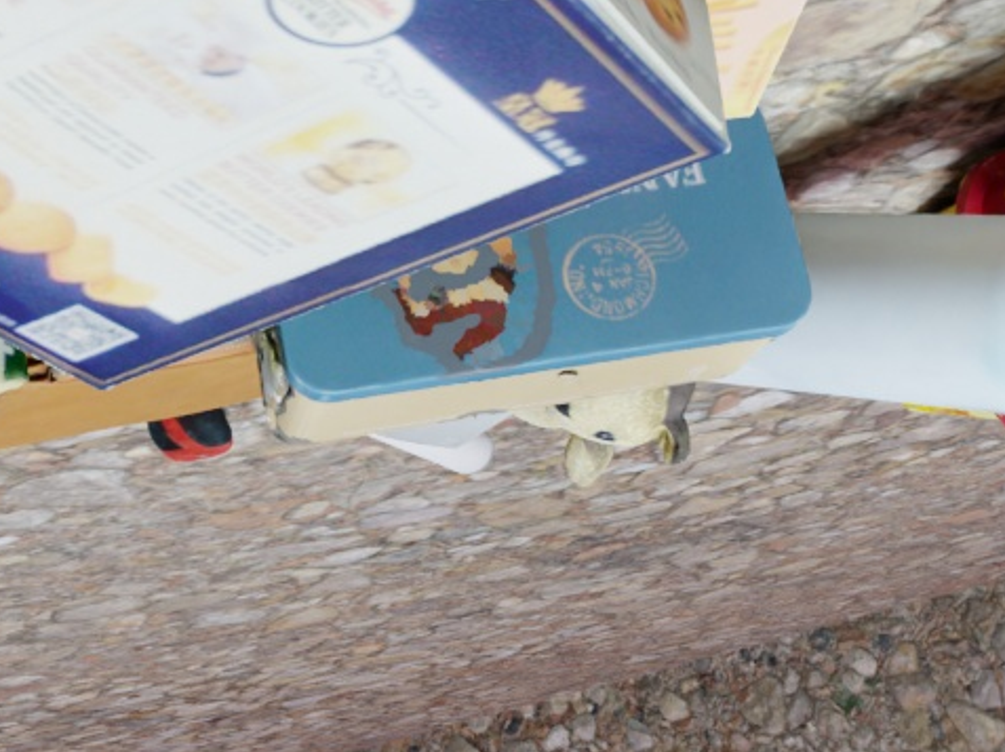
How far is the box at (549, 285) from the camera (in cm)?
61.4
